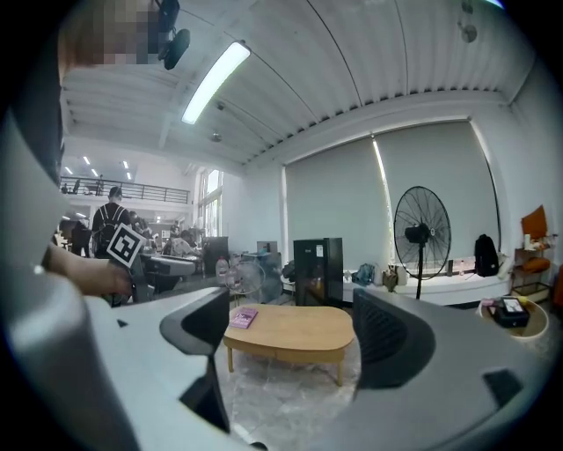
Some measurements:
In this picture, how far from the camera is the point at (323,302) (feet)? Answer: 3.7 feet
In this picture, how far from the camera is the point at (345,178) (feet)? Answer: 6.6 feet
At what distance from the camera does the point at (289,287) appear (feet)? Answer: 7.6 feet
I'm trying to tell which is farther from the camera, the point at (179,262) or the point at (347,256). Answer: the point at (347,256)
what is distance of the point at (254,288) to the camera
[feet] Answer: 6.6 feet
Quick one: depth of the point at (223,129) (feet)? Answer: 6.2 feet
